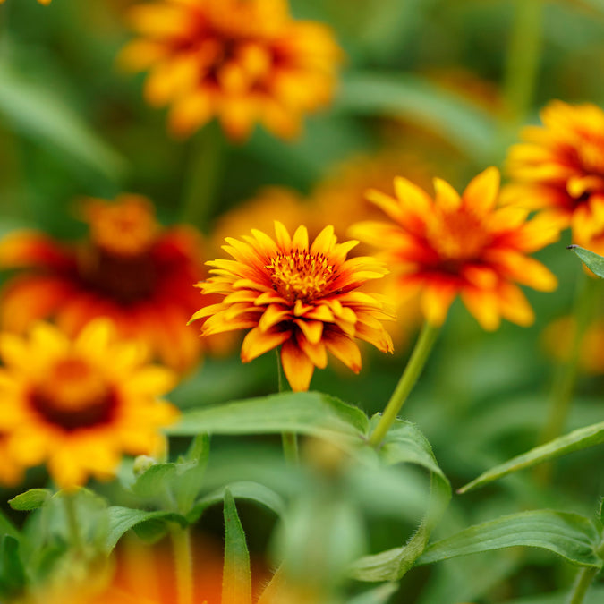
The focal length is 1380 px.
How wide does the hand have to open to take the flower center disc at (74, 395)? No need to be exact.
0.02 m
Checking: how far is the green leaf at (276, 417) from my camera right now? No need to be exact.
0.27 m
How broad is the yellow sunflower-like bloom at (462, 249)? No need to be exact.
0.04 m
